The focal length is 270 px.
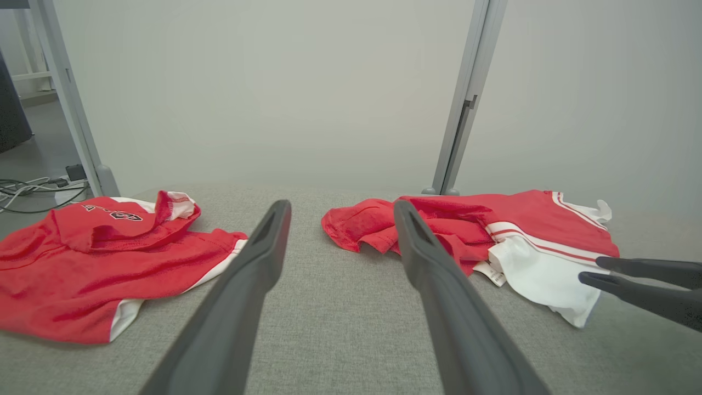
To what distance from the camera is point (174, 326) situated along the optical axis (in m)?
0.221

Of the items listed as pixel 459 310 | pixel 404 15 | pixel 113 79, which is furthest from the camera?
pixel 113 79

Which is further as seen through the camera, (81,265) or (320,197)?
(320,197)

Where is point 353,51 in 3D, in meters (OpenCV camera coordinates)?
(0.011, -0.324, 0.627)

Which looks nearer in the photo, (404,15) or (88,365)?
(88,365)

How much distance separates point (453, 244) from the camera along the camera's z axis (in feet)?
0.916

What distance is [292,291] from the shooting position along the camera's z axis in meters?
0.260

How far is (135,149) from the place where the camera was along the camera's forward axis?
0.763m

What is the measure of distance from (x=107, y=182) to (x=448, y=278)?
3.594ft

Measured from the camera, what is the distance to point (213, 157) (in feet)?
2.502

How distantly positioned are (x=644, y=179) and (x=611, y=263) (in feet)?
2.658

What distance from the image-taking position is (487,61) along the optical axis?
0.630 m

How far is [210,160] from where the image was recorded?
768 millimetres

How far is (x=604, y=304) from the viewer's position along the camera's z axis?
262 mm

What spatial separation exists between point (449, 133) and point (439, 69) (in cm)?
16.3

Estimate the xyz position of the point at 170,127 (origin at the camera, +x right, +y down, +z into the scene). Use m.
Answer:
(-0.485, -0.171, 0.726)

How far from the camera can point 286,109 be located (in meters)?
0.694

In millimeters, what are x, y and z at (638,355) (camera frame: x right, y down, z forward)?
(251, 144, 215)

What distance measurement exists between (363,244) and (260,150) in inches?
20.77

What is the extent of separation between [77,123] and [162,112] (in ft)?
0.917

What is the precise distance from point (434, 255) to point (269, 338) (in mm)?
196

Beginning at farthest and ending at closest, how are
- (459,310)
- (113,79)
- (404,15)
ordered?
1. (113,79)
2. (404,15)
3. (459,310)

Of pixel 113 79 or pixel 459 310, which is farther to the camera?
pixel 113 79
